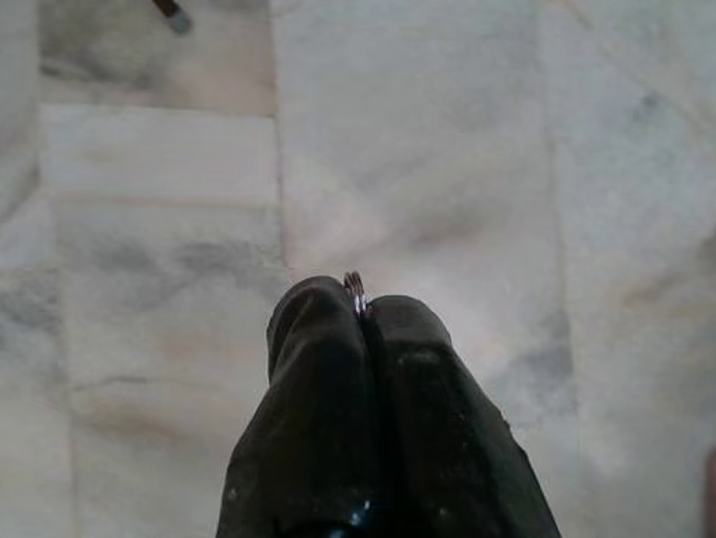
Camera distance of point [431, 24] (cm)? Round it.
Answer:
about 71 cm
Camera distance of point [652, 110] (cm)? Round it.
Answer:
about 70 cm
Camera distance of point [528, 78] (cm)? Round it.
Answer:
about 70 cm
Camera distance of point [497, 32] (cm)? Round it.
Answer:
about 71 cm
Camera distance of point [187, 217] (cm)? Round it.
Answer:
about 68 cm
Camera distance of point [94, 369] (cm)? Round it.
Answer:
about 66 cm
